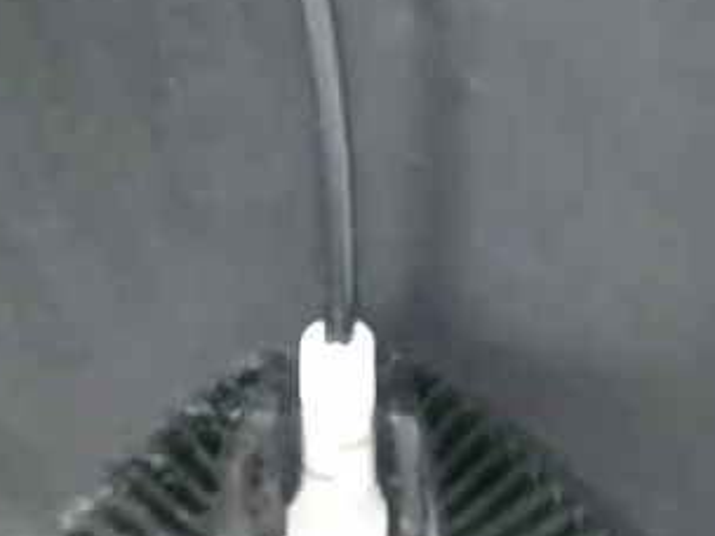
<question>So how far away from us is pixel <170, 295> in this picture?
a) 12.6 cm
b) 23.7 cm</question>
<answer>a)</answer>
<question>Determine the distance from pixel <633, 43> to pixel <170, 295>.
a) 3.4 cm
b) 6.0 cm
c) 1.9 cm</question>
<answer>b)</answer>
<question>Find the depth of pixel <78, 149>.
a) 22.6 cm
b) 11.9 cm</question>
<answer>b)</answer>
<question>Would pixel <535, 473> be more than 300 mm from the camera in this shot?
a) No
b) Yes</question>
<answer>a)</answer>
